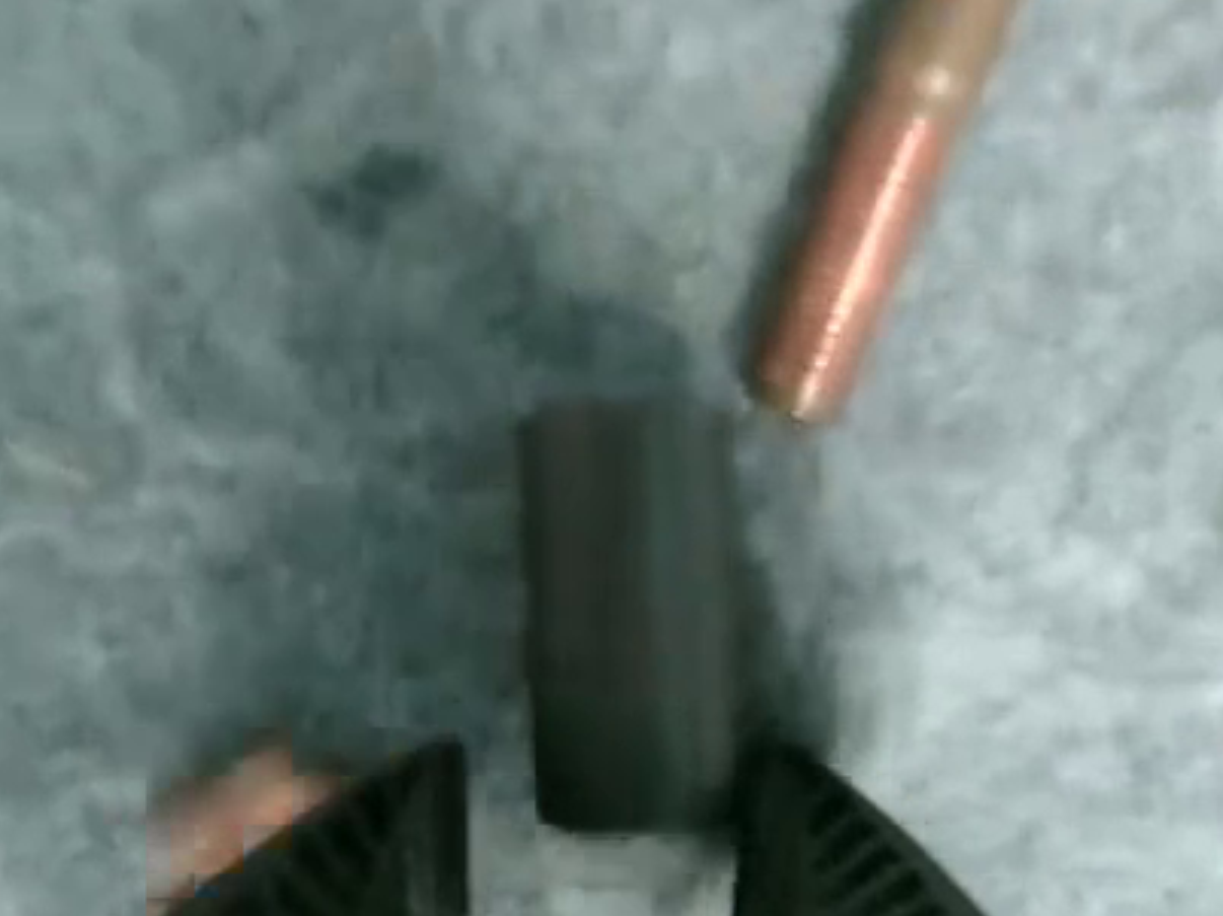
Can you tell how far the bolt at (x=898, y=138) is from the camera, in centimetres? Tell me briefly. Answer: In camera coordinates, the bolt at (x=898, y=138) has a depth of 11.7 cm.
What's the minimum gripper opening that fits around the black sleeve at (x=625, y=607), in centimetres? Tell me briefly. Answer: To fit around the black sleeve at (x=625, y=607), the fingers should spread 2.0 cm.
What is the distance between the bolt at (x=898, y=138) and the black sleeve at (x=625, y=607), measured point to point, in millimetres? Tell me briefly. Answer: The distance of the bolt at (x=898, y=138) from the black sleeve at (x=625, y=607) is about 46 mm.
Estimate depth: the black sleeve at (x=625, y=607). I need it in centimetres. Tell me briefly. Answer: The camera sees the black sleeve at (x=625, y=607) at a depth of 11.4 cm.
